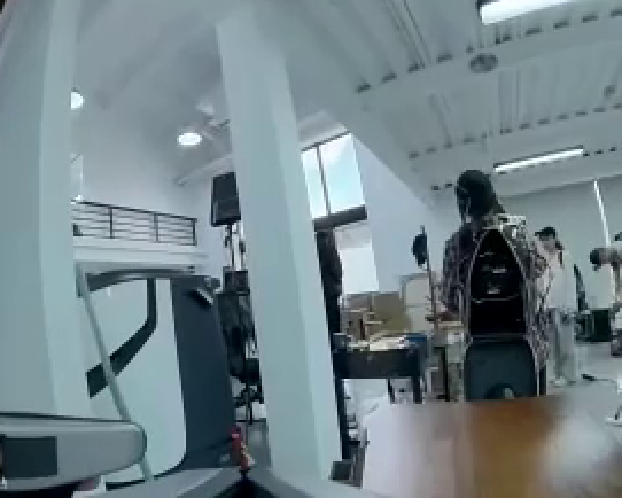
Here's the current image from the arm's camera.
1. Which is nearer to us in this shot, the point at (40, 5) or the point at (127, 47)?
the point at (40, 5)
2. Which is nearer to us in this shot, the point at (141, 65) or the point at (375, 265)?
the point at (141, 65)
3. Which is nearer to us in this shot, the point at (418, 95) or the point at (524, 143)?
the point at (418, 95)
4. The point at (308, 414) — depth (m)?
1.23 m
5. What's the straight distance from the point at (40, 5) over to the point at (308, 414) (m)?
1.84 m
